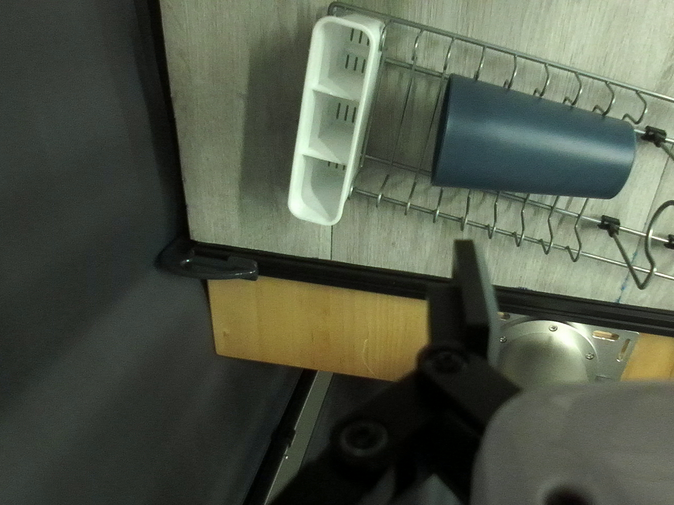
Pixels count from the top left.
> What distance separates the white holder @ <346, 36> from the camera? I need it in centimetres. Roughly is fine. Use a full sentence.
The white holder @ <346, 36> lies at roughly 37 cm from the camera.
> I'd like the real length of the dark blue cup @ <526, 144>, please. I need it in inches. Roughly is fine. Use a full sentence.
The estimate for the length of the dark blue cup @ <526, 144> is 6 in.
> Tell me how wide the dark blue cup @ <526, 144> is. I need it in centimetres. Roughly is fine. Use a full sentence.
Edge to edge, the dark blue cup @ <526, 144> spans 7 cm.
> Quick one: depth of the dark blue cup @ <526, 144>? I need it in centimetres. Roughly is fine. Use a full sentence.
The camera is separated from the dark blue cup @ <526, 144> by 40 cm.
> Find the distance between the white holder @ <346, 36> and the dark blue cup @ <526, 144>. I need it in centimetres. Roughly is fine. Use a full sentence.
The actual distance between the white holder @ <346, 36> and the dark blue cup @ <526, 144> is close to 15 cm.
